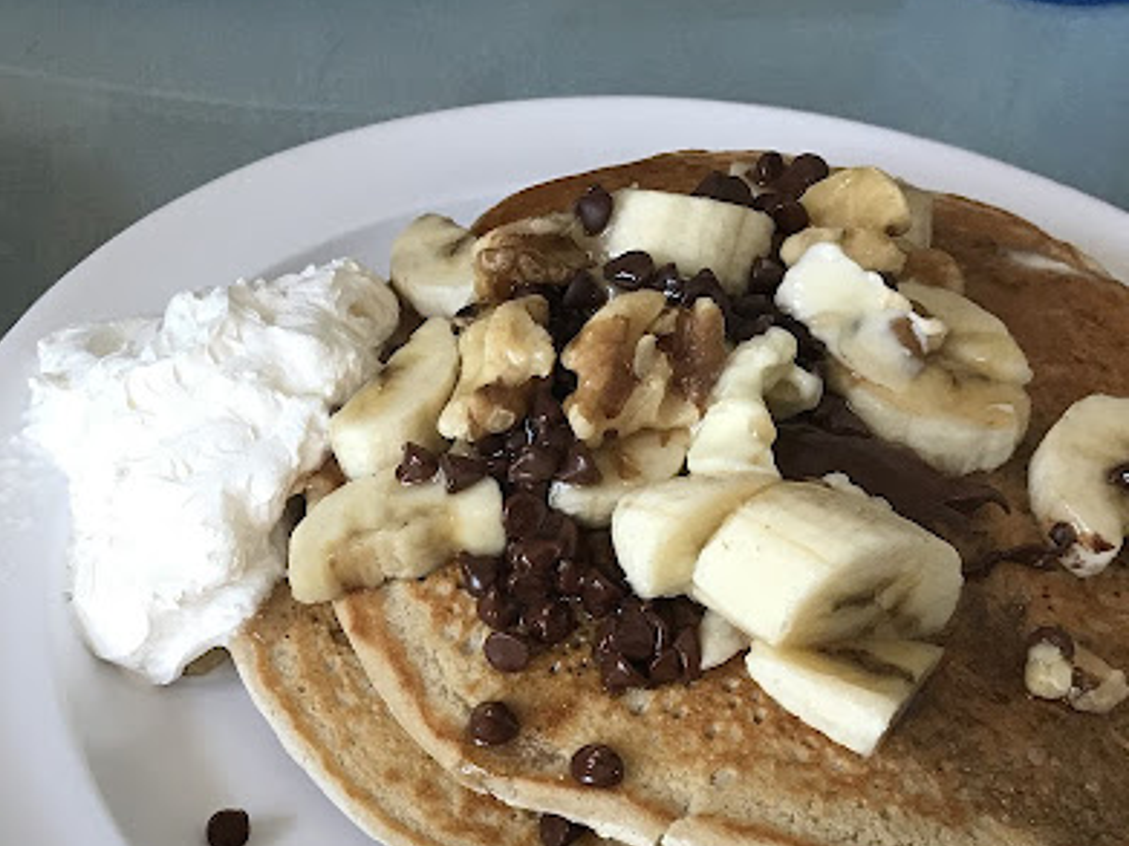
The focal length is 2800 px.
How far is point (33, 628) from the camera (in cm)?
41.5
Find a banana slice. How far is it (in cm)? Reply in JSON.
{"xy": [827, 570], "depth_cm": 37.0}
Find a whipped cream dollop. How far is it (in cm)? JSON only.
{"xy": [197, 448], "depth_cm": 42.2}
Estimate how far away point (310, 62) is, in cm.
56.0
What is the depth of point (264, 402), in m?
0.423
